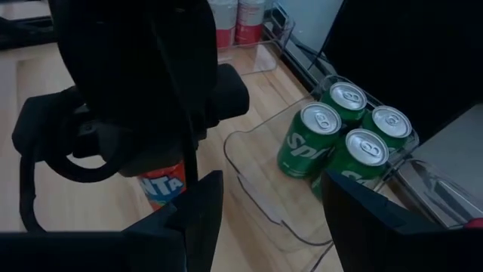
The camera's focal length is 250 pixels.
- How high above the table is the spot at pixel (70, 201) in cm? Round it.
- It's 0 centimetres up.
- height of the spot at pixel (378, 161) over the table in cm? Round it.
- It's 13 centimetres up.
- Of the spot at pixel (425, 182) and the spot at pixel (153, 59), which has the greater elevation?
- It's the spot at pixel (153, 59).
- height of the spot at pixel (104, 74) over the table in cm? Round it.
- Its height is 29 centimetres.
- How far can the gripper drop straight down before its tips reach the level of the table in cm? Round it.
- I'd estimate 27 centimetres.
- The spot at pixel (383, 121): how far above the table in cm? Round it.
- Its height is 13 centimetres.
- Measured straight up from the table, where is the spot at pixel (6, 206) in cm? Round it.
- It's 0 centimetres up.
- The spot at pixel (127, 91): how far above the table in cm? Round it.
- It's 28 centimetres up.
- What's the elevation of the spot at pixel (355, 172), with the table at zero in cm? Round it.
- It's 11 centimetres up.
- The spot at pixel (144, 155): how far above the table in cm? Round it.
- It's 22 centimetres up.
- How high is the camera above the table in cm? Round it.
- It's 37 centimetres up.
